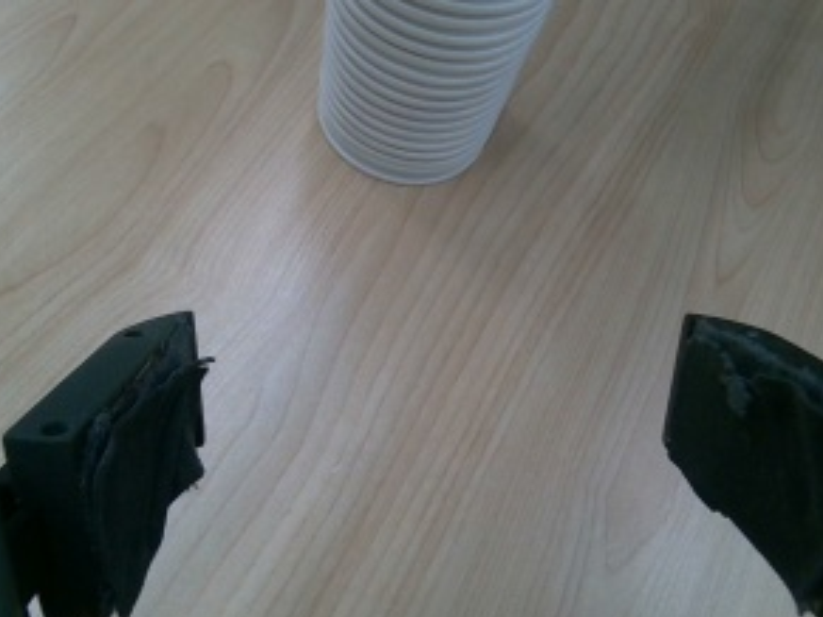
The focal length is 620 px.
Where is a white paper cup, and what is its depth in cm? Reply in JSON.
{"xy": [425, 58], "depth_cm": 18.7}
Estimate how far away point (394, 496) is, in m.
0.199
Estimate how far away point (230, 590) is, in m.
0.182
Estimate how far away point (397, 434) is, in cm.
20.6
